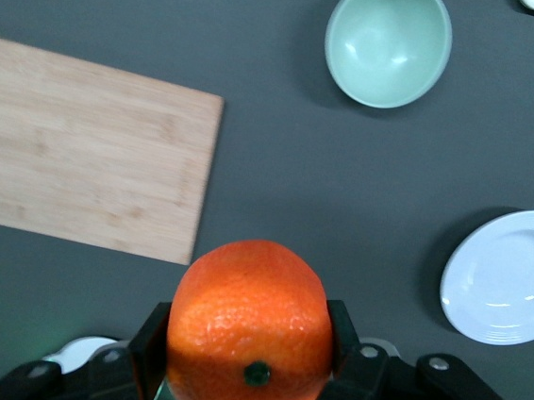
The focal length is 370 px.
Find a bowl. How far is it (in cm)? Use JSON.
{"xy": [388, 43], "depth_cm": 43.2}
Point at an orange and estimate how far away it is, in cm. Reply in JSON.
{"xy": [249, 332], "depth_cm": 11.8}
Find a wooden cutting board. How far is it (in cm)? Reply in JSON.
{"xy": [90, 153], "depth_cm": 46.5}
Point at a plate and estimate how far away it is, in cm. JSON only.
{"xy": [508, 279], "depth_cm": 53.9}
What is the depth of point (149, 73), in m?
0.45
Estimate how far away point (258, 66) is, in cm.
45.0
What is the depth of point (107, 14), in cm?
42.7
